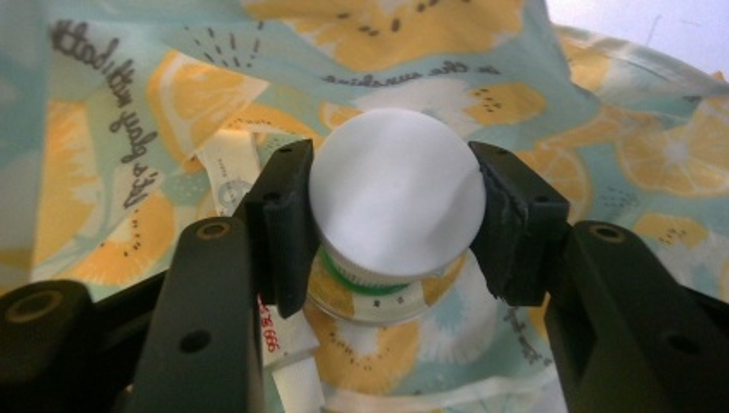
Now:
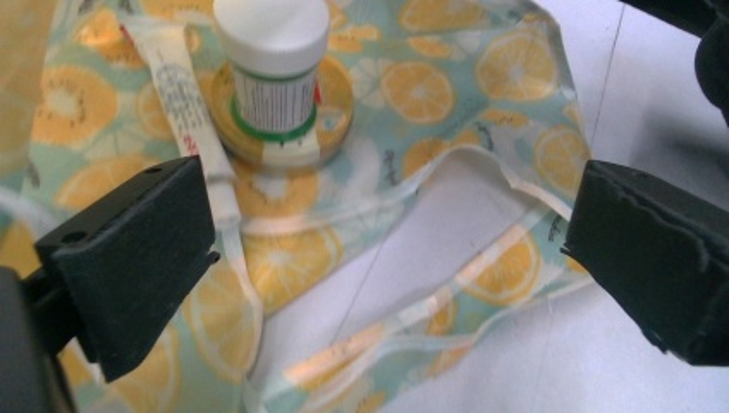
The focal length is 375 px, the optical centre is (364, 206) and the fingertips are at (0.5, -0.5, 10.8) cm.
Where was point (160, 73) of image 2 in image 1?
[223, 191]
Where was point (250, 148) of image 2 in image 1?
[338, 299]
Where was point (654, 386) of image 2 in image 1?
out of view
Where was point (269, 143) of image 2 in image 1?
[361, 297]
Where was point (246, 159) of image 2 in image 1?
[333, 313]
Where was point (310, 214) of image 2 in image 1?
[415, 396]
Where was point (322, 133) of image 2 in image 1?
[429, 281]
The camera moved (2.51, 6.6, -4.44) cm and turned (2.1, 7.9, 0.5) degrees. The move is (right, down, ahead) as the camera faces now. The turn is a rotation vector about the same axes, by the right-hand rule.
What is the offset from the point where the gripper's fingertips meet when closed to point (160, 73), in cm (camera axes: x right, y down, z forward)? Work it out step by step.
Match in image 1: (223, 191)
Lens distortion: small
With the camera's turn undone = (223, 191) rotated by (-2.1, -7.9, -0.5) degrees = (160, 206)
Disparity in y = 206 - 73 = 133 px
Pixels from centre = 206 - 206 = 0 px
Depth = (focal length * move down - pixels from centre * move ahead) / disparity = (375 * 6.6 - 0 * (-4.44)) / 133 = (2475 - 0) / 133 = 2475 / 133 = 18.6 cm
Right of the camera = (x - centre x) * depth / focal length = (160 - 364) * 18.6 / 375 = -10.1 cm
Down from the camera = (y - centre y) * depth / focal length = (73 - 206) * 18.6 / 375 = -6.6 cm
Offset = (right, down, depth) - fingertips = (-10.1, -6.6, 18.6) - (0.5, -0.5, 10.8) = (-10.6, -6.1, 7.8) cm
Between the fingers? no
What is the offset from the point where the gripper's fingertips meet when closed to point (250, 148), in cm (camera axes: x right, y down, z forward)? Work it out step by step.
Match in image 1: (338, 299)
Lens distortion: small
With the camera's turn undone = (338, 299) rotated by (-2.1, -7.9, -0.5) degrees = (286, 316)
Disparity in y = 316 - 148 = 168 px
Pixels from centre = 316 - 206 = 110 px
Depth = (focal length * move down - pixels from centre * move ahead) / disparity = (375 * 6.6 - 110 * (-4.44)) / 168 = (2475 - (-488.4)) / 168 = 2963.4 / 168 = 17.6 cm
Right of the camera = (x - centre x) * depth / focal length = (250 - 364) * 17.6 / 375 = -5.4 cm
Down from the camera = (y - centre y) * depth / focal length = (148 - 206) * 17.6 / 375 = -2.7 cm
Offset = (right, down, depth) - fingertips = (-5.4, -2.7, 17.6) - (0.5, -0.5, 10.8) = (-5.9, -2.2, 6.8) cm
Between the fingers? no
